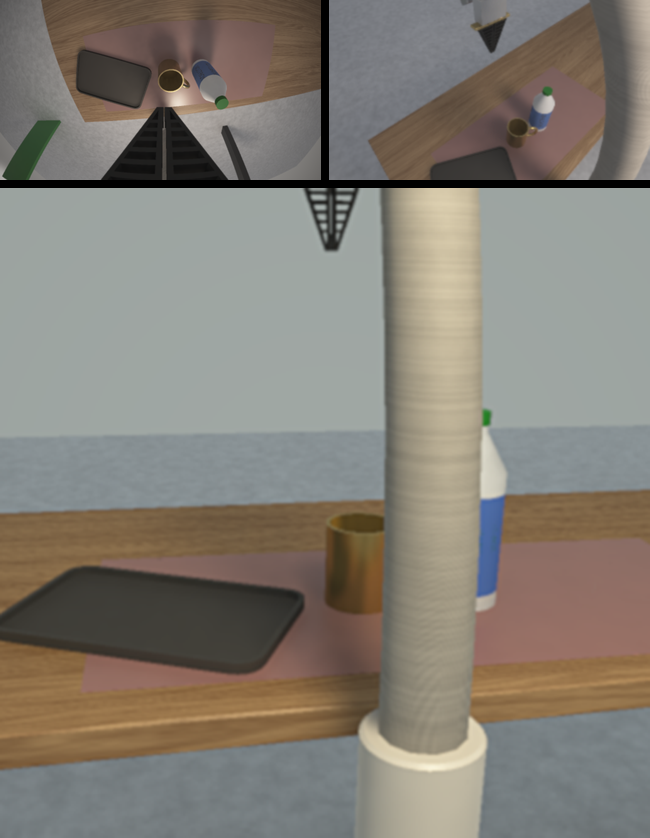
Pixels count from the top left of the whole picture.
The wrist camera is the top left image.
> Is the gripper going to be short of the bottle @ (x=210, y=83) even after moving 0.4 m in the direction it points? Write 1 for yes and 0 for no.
0
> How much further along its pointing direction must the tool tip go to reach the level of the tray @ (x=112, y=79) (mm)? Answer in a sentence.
The approach-axis offset between the TCP and the tray @ (x=112, y=79) is 336 mm.
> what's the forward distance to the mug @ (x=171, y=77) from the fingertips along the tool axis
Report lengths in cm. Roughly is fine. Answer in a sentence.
For the fingertips to be even with the mug @ (x=171, y=77), the arm must advance 34 cm.
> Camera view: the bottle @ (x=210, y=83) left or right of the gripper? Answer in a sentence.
Horizontally, the bottle @ (x=210, y=83) is offset from the gripper to the right.
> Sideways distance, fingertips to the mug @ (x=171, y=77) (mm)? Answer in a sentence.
For the fingers to line up with the mug @ (x=171, y=77), the hand should shift 27 mm to the right.
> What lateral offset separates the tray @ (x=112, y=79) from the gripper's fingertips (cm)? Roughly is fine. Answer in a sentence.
The TCP must translate sideways to align with the tray @ (x=112, y=79), by 18 cm to the left.
